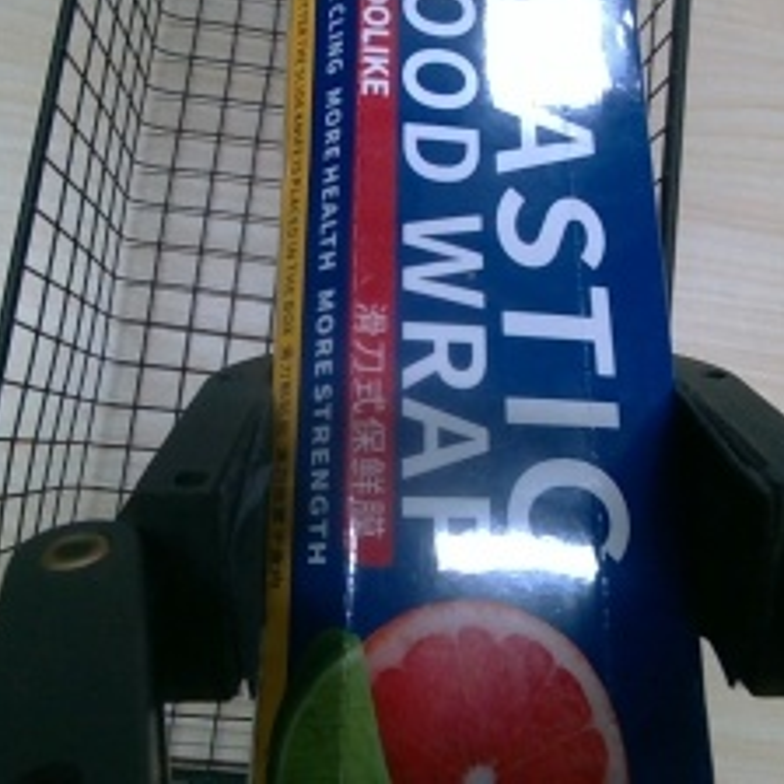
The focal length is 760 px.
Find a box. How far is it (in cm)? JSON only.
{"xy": [481, 638], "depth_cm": 7.8}
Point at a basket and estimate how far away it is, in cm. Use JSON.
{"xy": [138, 299], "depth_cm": 24.3}
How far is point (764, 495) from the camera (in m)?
0.072
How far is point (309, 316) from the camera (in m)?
0.088
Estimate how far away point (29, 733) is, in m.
0.049
